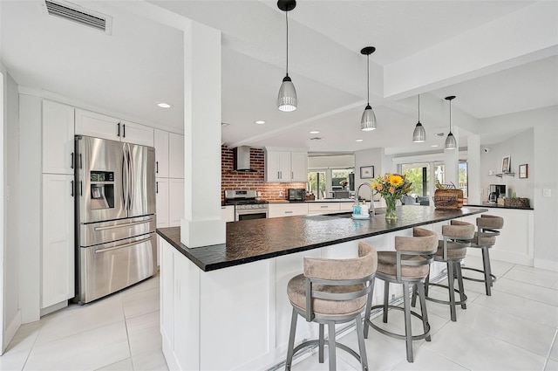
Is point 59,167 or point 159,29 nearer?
point 159,29

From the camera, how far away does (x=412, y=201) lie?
25.5ft

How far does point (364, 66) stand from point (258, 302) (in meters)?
2.25

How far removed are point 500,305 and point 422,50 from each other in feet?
8.62

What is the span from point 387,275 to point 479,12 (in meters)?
1.98

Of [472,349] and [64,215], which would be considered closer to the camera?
[472,349]

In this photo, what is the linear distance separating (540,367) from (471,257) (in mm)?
3077

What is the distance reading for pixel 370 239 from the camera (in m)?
2.45

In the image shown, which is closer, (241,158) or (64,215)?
(64,215)

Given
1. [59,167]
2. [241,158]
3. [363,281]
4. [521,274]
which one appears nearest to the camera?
[363,281]

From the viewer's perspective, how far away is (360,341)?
1521mm

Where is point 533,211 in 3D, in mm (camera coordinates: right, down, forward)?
(3808, 392, 3941)

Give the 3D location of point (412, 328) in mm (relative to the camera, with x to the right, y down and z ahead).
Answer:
(1153, 1232, 2266)

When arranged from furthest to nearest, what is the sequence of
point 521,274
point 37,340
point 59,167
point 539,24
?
point 521,274 → point 59,167 → point 37,340 → point 539,24

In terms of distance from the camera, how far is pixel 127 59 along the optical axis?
201 cm

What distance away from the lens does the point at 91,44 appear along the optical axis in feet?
5.87

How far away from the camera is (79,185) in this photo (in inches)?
111

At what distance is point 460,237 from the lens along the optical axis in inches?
91.4

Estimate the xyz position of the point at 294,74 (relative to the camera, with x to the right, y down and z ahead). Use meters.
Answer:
(0.13, -0.96, 2.29)

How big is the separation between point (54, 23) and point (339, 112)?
2706 mm

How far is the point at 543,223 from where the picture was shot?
3844 millimetres

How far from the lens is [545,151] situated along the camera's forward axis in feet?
12.6

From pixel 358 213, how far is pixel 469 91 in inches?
89.2
